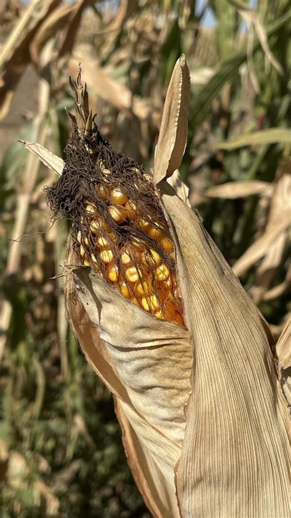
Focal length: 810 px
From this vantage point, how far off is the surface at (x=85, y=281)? Maybe 336mm.
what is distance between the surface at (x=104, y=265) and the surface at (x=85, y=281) 16mm
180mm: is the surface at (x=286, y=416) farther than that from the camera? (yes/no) Yes.
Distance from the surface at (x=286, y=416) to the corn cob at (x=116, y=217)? Looks like 114mm.
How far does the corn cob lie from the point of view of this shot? 342mm or so.
